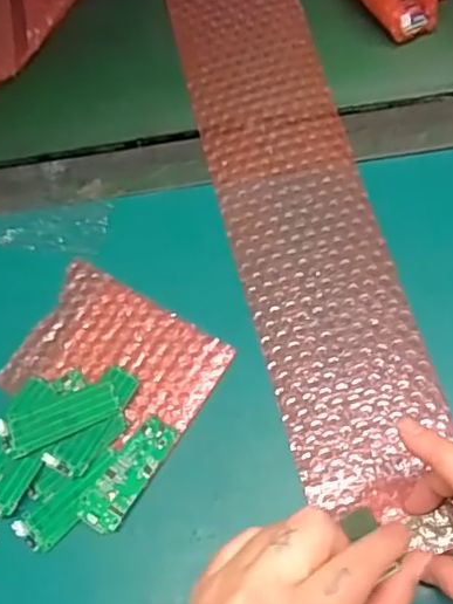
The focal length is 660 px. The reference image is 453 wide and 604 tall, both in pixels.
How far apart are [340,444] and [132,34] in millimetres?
350

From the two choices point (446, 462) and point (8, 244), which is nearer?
point (446, 462)

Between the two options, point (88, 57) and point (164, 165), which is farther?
point (88, 57)

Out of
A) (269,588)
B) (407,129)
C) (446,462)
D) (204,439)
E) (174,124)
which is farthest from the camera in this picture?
(174,124)

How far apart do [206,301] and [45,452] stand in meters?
0.136

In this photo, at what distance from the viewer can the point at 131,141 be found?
0.519 meters

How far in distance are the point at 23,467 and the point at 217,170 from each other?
232mm

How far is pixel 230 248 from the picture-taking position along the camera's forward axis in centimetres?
44.9

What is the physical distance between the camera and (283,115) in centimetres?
47.7

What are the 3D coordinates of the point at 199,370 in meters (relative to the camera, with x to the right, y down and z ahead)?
(-0.016, 0.044, 0.417)

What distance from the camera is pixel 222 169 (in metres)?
0.473

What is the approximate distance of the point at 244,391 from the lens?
0.406 metres

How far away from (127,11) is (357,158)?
21.9 cm

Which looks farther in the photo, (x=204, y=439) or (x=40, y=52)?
(x=40, y=52)

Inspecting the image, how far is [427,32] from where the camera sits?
480mm

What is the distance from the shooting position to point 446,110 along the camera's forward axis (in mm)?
460

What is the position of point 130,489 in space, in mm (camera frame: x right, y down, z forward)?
(-57, 114, 393)

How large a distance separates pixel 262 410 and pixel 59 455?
0.126 m

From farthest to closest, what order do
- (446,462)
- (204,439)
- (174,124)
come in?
(174,124)
(204,439)
(446,462)

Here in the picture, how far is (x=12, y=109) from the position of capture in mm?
538

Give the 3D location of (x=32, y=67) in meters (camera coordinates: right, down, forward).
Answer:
(-0.138, -0.167, 0.541)

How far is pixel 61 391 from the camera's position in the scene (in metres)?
0.426

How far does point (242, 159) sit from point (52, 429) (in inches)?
8.58
